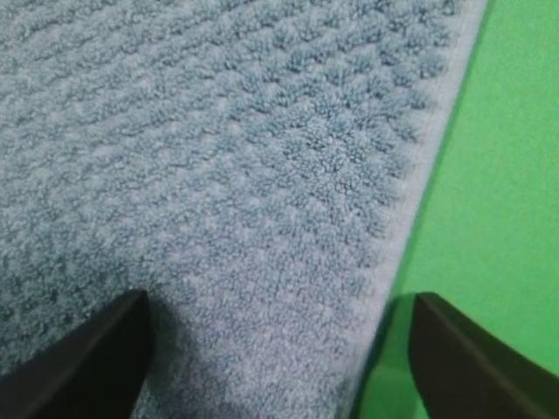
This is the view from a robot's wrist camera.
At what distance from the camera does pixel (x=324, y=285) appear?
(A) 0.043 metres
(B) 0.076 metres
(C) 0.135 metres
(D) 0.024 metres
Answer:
C
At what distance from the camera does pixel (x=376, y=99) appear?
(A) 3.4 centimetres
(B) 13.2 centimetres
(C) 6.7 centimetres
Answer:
B
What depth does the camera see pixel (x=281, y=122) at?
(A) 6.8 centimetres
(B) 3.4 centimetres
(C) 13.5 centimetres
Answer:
C
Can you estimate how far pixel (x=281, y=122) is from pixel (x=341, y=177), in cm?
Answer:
2.1 centimetres.
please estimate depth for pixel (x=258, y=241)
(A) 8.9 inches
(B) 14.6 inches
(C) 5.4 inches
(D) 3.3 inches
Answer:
C
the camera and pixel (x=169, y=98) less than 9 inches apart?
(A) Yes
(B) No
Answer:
A
